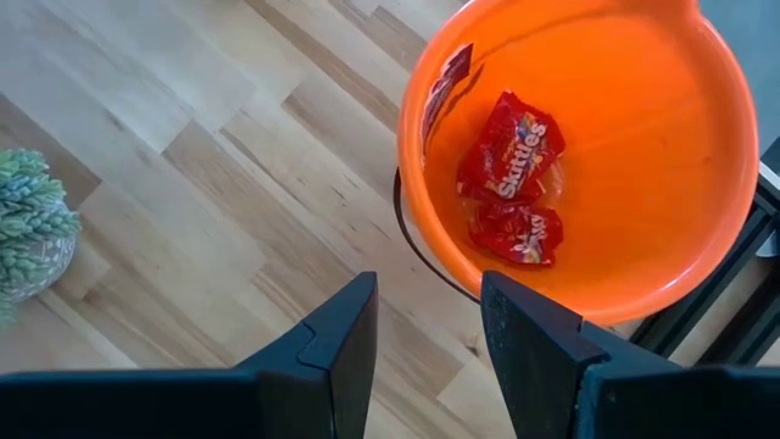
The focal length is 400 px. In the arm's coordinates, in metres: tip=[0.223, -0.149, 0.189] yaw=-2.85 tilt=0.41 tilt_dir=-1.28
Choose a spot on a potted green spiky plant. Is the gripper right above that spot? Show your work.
Potted green spiky plant: at (39, 223)
Going straight down, the gripper lands at: (411, 257)
Gap right in the picture ≈ -0.226 m
Gap up in the picture ≈ 0.022 m
Picture right, in the arm's axes = (cos(yaw), sin(yaw)) = (cos(-2.85), sin(-2.85)) = (-0.958, -0.287)
Picture up, in the arm's axes = (-sin(yaw), cos(yaw)) = (0.287, -0.958)
Move = gap right * picture right + gap up * picture up = -0.226 * (-0.958, -0.287) + 0.022 * (0.287, -0.958) = (0.223, 0.044) m
Goal = tip + move = (0.223, -0.149) + (0.223, 0.044) = (0.446, -0.105) m
Distance to move = sqrt(0.223^2 + 0.044^2) = 0.227 m
Lined up (within 0.02 m)? 0.227 >= 0.02, so no
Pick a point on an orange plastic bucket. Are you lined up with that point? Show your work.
Orange plastic bucket: at (622, 65)
Going straight down, the gripper lands at: (411, 257)
Gap right in the picture ≈ 0.114 m
Gap up in the picture ≈ 0.111 m
Picture right, in the arm's axes = (cos(yaw), sin(yaw)) = (cos(-2.85), sin(-2.85)) = (-0.958, -0.287)
Picture up, in the arm's axes = (-sin(yaw), cos(yaw)) = (0.287, -0.958)
Move = gap right * picture right + gap up * picture up = 0.114 * (-0.958, -0.287) + 0.111 * (0.287, -0.958) = (-0.077, -0.139) m
Goal = tip + move = (0.223, -0.149) + (-0.077, -0.139) = (0.146, -0.288) m
Distance to move = sqrt((-0.077)^2 + (-0.139)^2) = 0.159 m
Lined up (within 0.02 m)? 0.159 >= 0.02, so no
